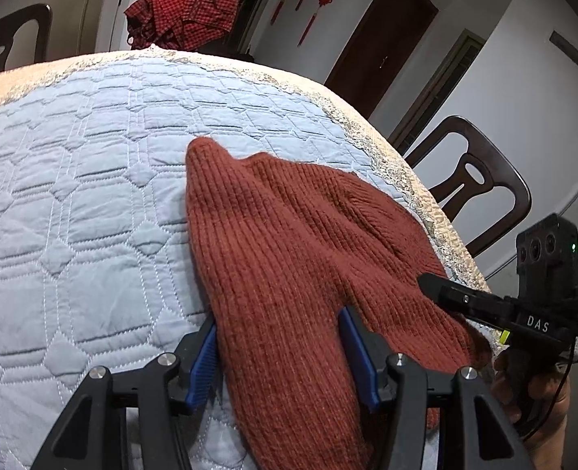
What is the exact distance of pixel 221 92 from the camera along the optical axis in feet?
0.98

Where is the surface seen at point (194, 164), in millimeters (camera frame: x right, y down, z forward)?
(-58, -44, 143)

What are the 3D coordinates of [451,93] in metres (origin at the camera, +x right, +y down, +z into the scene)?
(0.949, -0.832, 1.055)

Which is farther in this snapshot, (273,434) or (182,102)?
(182,102)

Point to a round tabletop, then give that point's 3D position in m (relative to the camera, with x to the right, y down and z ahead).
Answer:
[83, 193], at (-0.140, -0.030, 0.127)

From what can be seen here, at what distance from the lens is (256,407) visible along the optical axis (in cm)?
8.1

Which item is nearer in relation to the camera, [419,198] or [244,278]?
[244,278]

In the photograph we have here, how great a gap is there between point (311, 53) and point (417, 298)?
263.3 centimetres

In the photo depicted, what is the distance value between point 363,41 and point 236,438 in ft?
9.02

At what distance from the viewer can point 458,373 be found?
6.0 centimetres

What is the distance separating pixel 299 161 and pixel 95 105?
0.24 meters

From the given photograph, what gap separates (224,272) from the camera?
0.11 metres

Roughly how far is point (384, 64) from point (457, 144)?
2301 mm

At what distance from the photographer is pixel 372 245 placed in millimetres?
153

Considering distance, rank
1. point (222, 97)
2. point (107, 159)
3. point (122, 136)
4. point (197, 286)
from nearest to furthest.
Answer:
point (197, 286)
point (107, 159)
point (122, 136)
point (222, 97)

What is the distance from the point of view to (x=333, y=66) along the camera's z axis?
1941 mm

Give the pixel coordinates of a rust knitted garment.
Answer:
[286, 250]

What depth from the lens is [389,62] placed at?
218.5 cm

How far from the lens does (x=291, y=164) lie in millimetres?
177
